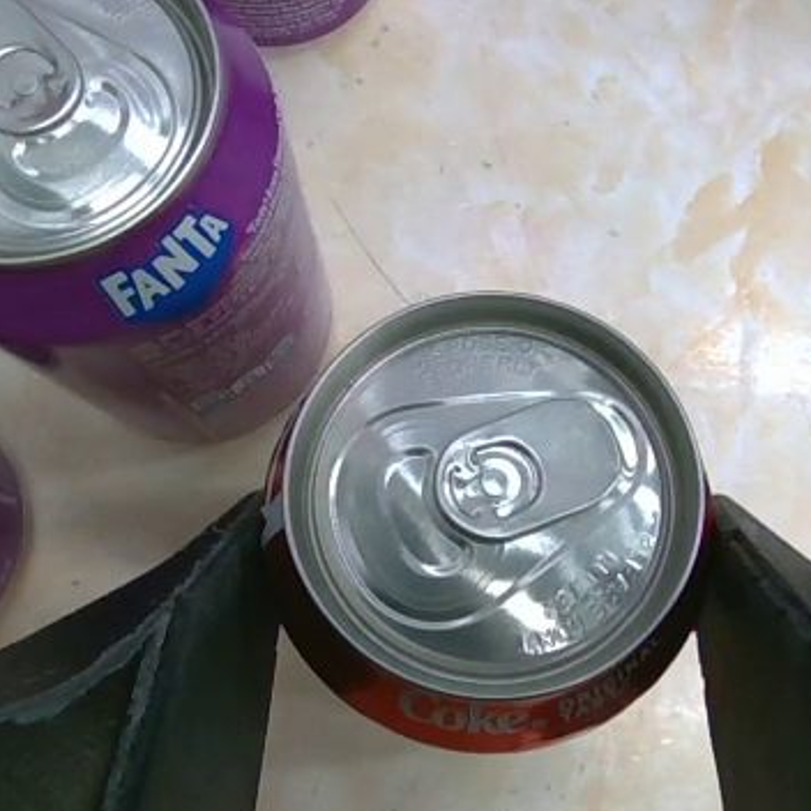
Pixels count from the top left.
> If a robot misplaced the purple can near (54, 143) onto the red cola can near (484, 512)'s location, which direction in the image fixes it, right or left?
Left
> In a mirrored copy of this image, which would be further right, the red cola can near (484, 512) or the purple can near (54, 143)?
The purple can
